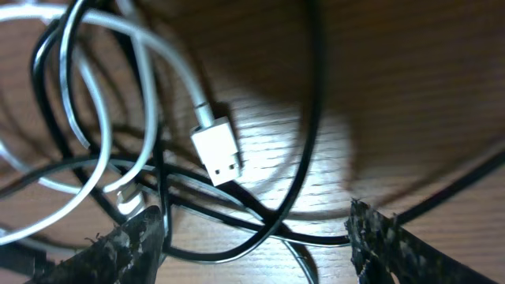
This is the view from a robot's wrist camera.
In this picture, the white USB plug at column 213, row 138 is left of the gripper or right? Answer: That's left.
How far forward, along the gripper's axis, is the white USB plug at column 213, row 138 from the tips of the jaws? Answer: I'd say 0.019 m.
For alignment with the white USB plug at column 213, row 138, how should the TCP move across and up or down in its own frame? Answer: You'd move 0.014 m to the left and 0.031 m up.
